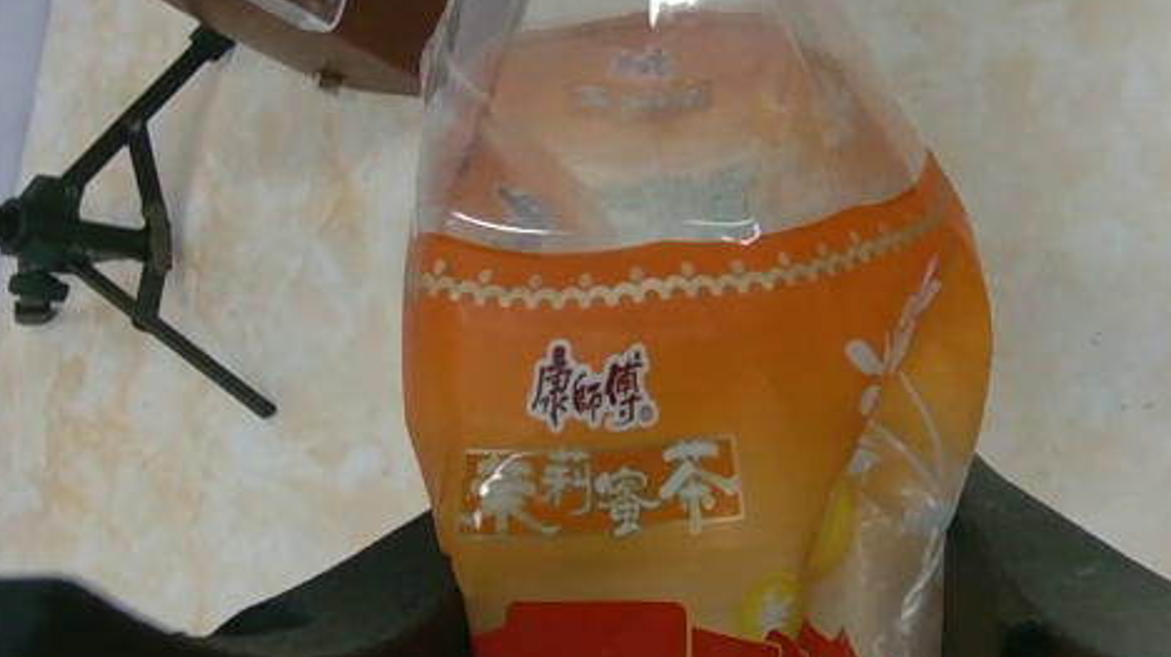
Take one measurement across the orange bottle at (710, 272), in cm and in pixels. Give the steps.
Physical size ≈ 5.3 cm
Edges: (408, 272), (982, 272)
Size in the image = 982 − 408 = 574 px
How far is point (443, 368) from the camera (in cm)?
8.5
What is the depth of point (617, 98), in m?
0.09
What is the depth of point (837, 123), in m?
0.10
